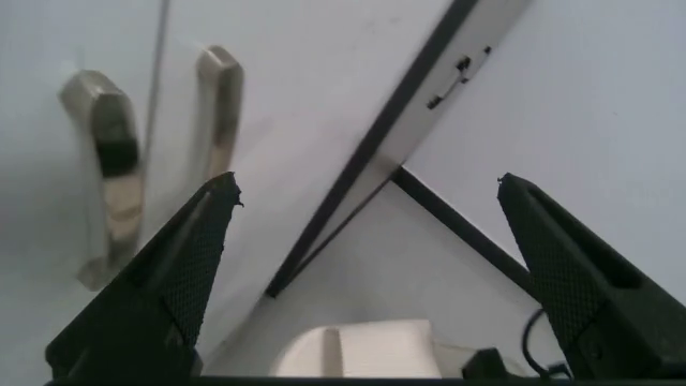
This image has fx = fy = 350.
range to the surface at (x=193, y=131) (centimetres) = 16.8
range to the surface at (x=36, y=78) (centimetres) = 9.7
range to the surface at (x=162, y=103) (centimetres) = 14.2
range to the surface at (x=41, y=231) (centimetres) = 12.2
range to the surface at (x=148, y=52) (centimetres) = 12.4
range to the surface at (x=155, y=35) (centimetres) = 12.3
